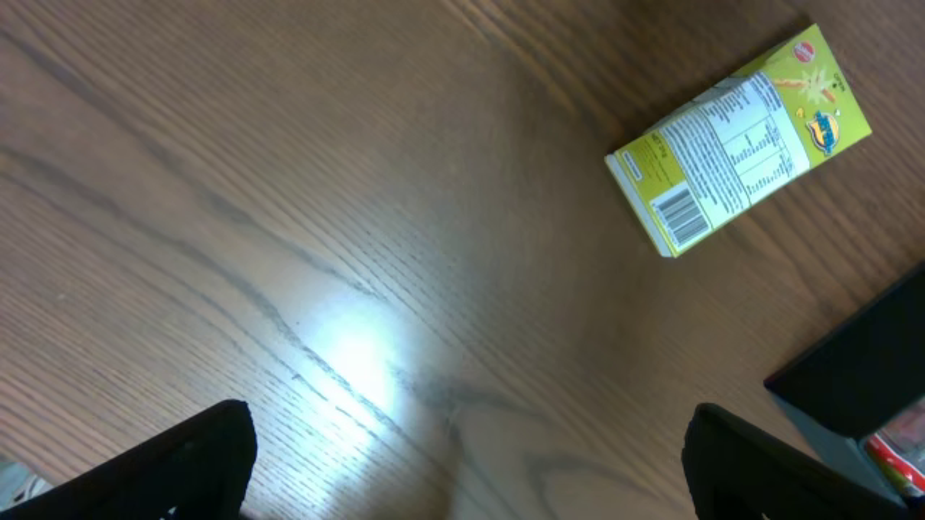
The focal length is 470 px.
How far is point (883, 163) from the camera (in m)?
0.324
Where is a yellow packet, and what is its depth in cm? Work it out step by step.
Pixel: (775, 120)
Endpoints: (634, 209), (843, 77)
Size in pixels = √((843 − 634)² + (209 − 77)²) = 247 px
True size ≈ 15.1 cm
Depth = focal length × true size / size in pixels = 470 × 15.1 / 247 = 28.7 cm
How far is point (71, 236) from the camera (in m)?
0.324
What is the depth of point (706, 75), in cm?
31.5
